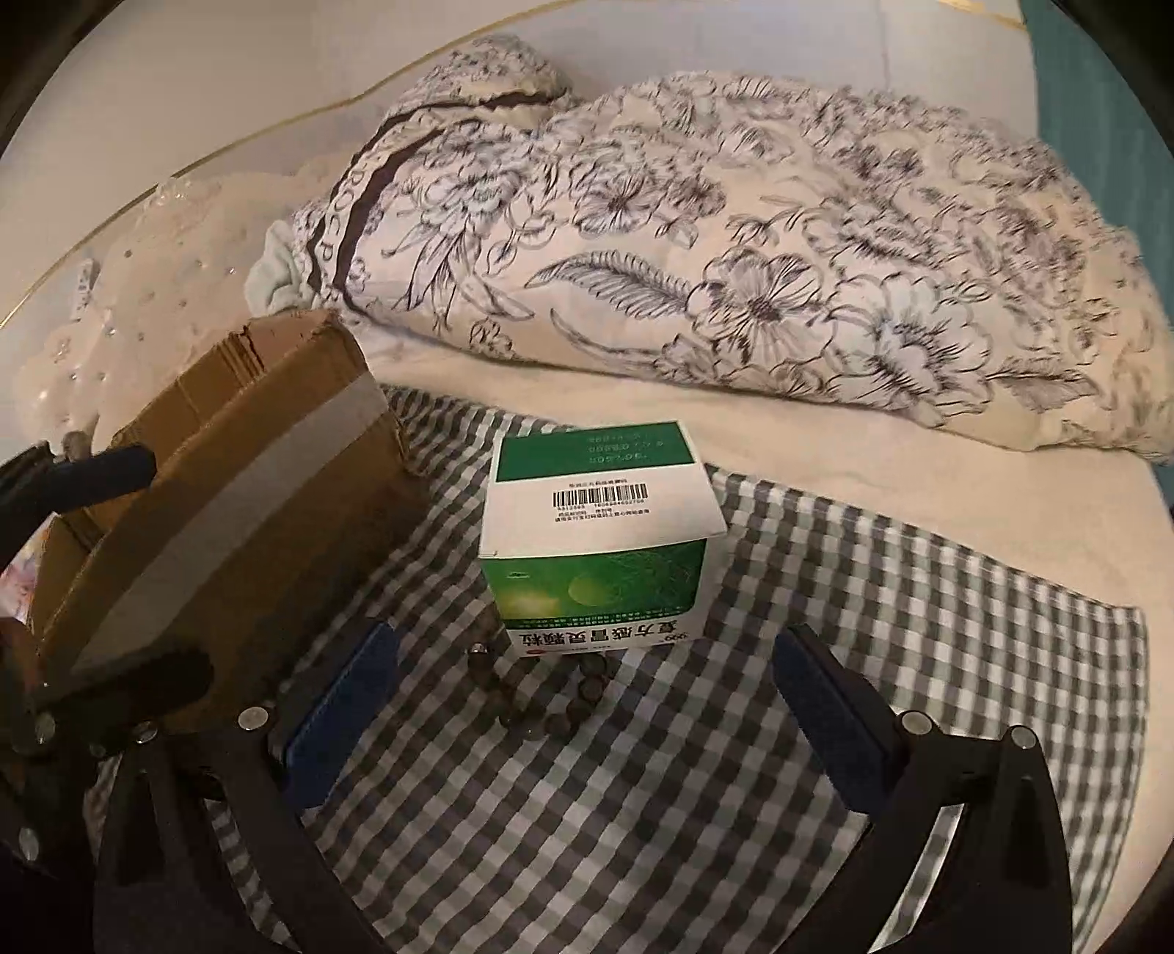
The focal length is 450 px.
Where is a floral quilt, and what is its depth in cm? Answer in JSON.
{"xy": [907, 256], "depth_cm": 23.0}
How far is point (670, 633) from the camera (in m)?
0.199
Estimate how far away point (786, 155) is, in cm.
33.0
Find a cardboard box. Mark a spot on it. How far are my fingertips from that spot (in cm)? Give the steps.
Where the fingertips would meet: at (590, 618), depth ≈ 12.9 cm
Cardboard box: at (605, 525), depth ≈ 16.5 cm
Ahead = object depth - fingertip depth = 16.5 - 12.9 = 3.6 cm
Right of the fingertips ≈ 0.6 cm
Down from the fingertips ≈ -2.5 cm
Straight-line distance = sqrt(ahead^2 + right^2 + down^2) = sqrt(3.6^2 + 0.6^2 + (-2.5)^2) = 4.4 cm
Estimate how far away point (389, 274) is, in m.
0.399
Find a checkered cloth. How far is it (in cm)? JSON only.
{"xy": [687, 823], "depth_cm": 15.1}
